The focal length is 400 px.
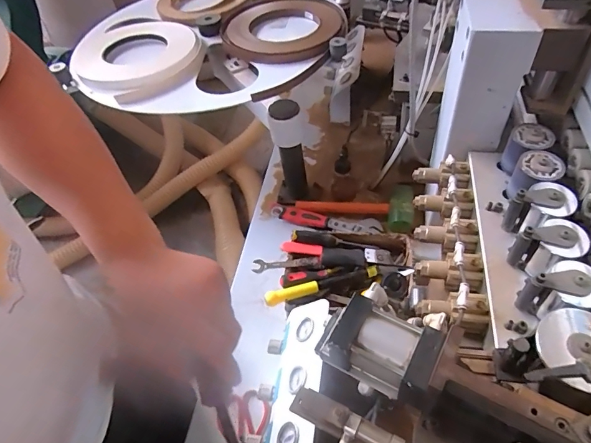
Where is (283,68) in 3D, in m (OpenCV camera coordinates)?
(-0.026, -0.370, 0.971)

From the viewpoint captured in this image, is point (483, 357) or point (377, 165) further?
point (377, 165)

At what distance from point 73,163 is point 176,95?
57.4cm

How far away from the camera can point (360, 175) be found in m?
1.200

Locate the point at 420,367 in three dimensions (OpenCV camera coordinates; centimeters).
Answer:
(14.0, 16.3, 43.4)

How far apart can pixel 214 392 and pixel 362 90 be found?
117.2 cm

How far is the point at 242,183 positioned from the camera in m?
1.976

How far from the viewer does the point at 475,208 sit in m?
0.674

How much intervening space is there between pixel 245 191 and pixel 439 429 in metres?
1.588

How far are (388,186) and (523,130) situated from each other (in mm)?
467

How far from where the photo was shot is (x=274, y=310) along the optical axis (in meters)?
0.939

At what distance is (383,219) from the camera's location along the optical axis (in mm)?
1029

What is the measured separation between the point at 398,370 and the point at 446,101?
0.569 meters

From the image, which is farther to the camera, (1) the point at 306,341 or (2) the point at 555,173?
(1) the point at 306,341

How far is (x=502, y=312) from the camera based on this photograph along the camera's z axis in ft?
1.786

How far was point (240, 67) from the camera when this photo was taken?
107.2 centimetres

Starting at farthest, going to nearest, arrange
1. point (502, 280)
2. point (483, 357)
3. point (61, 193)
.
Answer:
point (502, 280), point (483, 357), point (61, 193)

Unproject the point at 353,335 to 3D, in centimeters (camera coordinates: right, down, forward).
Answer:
(7.0, 13.6, 47.3)

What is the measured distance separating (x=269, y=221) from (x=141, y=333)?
724 mm

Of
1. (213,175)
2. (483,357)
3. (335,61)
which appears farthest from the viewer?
(213,175)

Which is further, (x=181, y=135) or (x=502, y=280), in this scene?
(x=181, y=135)

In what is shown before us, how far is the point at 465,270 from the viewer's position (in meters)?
0.609

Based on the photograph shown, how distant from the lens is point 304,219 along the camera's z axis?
106.1cm
